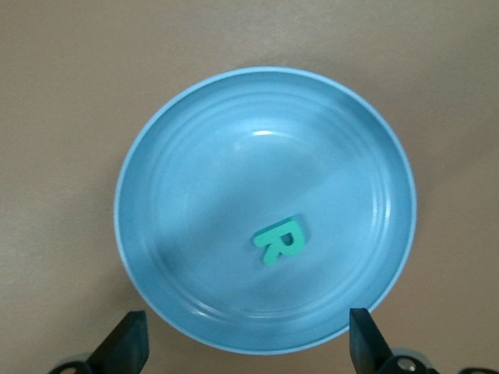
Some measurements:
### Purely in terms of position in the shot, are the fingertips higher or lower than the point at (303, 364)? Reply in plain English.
In the shot, the fingertips appear higher than the point at (303, 364).

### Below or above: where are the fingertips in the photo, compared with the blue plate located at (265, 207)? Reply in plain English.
The fingertips appear below the blue plate located at (265, 207) in the photo.

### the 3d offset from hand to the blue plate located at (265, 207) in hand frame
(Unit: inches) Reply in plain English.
The fingertips will meet the blue plate located at (265, 207) after a gripper-frame move of 0.3 inches to the right, 1.5 inches up and 3.4 inches forward.

